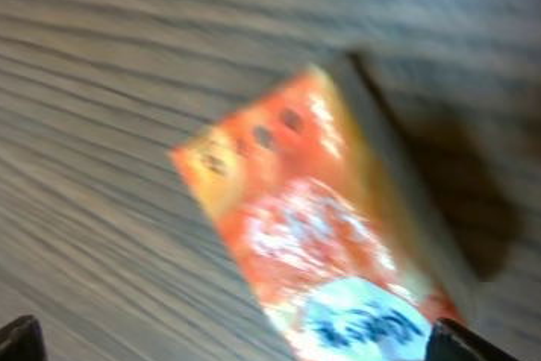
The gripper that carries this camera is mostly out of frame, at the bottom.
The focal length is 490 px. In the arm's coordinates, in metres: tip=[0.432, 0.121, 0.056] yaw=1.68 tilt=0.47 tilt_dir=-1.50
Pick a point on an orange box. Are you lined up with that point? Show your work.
Orange box: at (320, 235)
Where the gripper would land: (291, 261)
Gap right in the picture ≈ 0.007 m
Gap up in the picture ≈ 0.009 m
Picture right, in the arm's axes = (cos(yaw), sin(yaw)) = (cos(1.68), sin(1.68)) = (-0.109, 0.994)
Picture up, in the arm's axes = (-sin(yaw), cos(yaw)) = (-0.994, -0.109)
Move = gap right * picture right + gap up * picture up = 0.007 * (-0.109, 0.994) + 0.009 * (-0.994, -0.109) = (-0.010, 0.006) m
Target = tip + move = (0.432, 0.121) + (-0.010, 0.006) = (0.422, 0.127) m
Distance to move = sqrt((-0.010)^2 + 0.006^2) = 0.012 m
Lined up (within 0.02 m)? 0.012 < 0.02, so yes
